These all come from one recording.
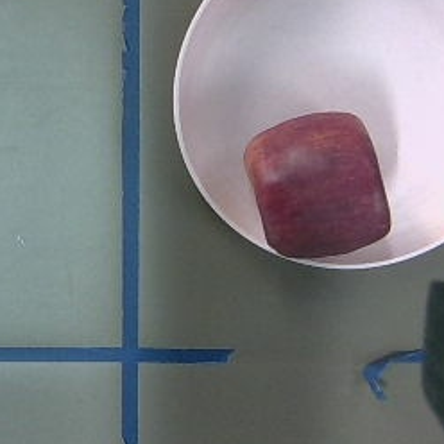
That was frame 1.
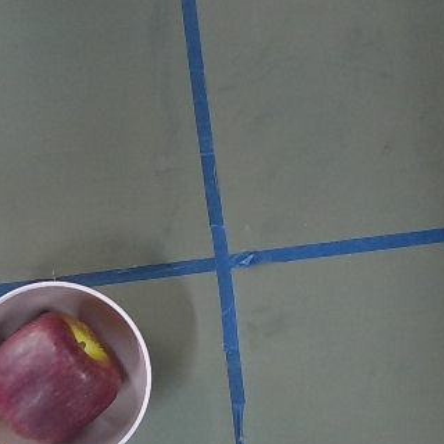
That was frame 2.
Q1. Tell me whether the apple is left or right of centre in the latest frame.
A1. Left.

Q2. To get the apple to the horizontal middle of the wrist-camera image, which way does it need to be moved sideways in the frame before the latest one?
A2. Left.

